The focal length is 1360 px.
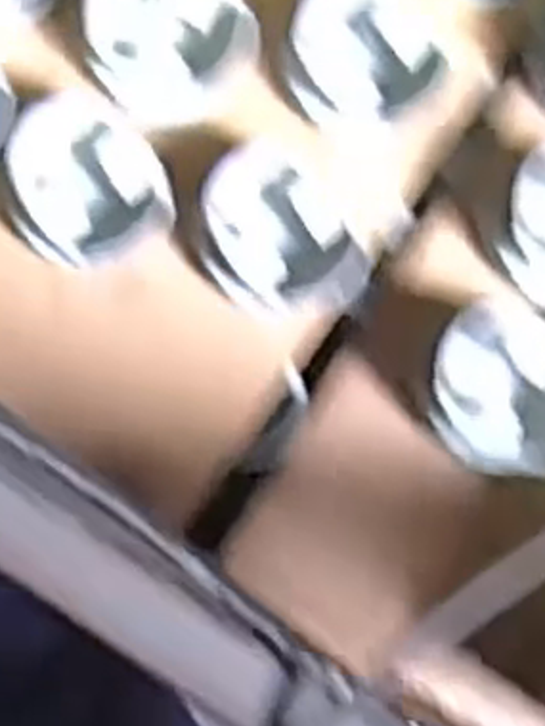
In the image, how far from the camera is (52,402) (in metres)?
0.69

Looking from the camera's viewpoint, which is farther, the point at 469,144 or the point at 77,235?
the point at 469,144

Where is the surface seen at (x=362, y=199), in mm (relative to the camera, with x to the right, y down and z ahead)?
(46, -85, 709)

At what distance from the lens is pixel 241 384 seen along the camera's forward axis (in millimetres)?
705

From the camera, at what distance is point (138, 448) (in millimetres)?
700

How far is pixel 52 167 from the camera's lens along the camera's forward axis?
0.66 m

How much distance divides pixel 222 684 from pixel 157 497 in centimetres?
36.4

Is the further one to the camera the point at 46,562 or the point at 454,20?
the point at 454,20

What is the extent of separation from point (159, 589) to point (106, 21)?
39.1cm

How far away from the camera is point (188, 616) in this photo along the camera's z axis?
1.133 feet

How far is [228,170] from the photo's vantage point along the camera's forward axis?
2.163ft

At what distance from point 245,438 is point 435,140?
18.3 cm

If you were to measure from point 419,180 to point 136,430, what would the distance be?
19.6 cm

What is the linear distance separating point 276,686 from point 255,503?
0.35 metres

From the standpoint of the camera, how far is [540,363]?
68.9cm

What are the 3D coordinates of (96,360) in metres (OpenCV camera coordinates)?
(-0.089, -0.001, 0.691)

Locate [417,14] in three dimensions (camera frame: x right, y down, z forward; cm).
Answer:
(7.4, -17.7, 68.8)

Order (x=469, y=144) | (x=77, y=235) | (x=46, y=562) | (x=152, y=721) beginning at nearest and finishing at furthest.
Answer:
(x=46, y=562) → (x=152, y=721) → (x=77, y=235) → (x=469, y=144)

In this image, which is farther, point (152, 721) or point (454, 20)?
point (454, 20)

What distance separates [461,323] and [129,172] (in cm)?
17.7

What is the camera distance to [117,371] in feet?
2.28

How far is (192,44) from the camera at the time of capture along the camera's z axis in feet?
2.14

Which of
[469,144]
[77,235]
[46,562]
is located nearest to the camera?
[46,562]
